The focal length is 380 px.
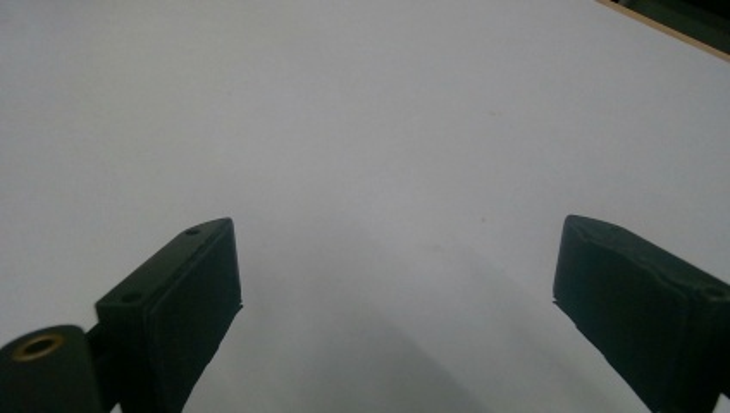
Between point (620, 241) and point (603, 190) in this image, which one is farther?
point (603, 190)

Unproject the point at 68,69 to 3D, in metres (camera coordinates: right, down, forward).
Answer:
(-0.147, -0.068, 0.184)

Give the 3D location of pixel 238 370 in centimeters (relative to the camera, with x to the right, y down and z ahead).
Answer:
(-3.9, 5.1, 11.4)

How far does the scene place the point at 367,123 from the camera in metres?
0.196

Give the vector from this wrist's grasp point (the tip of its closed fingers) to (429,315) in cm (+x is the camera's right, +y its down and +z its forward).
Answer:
(1.5, 3.3, 2.3)

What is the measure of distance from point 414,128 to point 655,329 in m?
0.150

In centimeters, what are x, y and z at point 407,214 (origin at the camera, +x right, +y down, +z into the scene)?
(1.9, 0.4, 16.2)

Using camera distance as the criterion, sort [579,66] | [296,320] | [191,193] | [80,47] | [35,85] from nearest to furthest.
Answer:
[296,320], [191,193], [35,85], [80,47], [579,66]

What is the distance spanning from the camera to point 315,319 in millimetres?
128

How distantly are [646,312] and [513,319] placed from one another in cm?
7.8

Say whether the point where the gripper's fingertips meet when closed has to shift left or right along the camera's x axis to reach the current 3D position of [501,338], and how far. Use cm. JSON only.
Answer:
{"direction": "right", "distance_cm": 4.1}

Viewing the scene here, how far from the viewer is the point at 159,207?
0.145 metres

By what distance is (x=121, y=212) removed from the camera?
0.463 ft

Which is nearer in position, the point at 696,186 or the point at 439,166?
the point at 439,166

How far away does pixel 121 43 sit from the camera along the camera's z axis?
203 mm

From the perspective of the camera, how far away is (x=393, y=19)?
27.1cm

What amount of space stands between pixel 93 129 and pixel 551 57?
0.292 m

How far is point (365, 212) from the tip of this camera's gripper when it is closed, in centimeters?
4.8

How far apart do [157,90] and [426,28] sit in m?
0.186

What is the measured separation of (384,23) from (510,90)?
10.1 centimetres

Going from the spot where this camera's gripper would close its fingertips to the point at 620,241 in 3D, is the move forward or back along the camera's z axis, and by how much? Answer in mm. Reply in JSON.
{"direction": "back", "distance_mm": 36}

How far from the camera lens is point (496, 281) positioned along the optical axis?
0.149 meters

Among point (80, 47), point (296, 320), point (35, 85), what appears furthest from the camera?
point (80, 47)

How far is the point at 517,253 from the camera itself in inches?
6.26

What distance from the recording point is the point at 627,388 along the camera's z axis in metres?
0.131

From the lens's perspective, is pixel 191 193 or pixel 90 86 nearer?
pixel 191 193

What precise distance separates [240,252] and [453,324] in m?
0.082
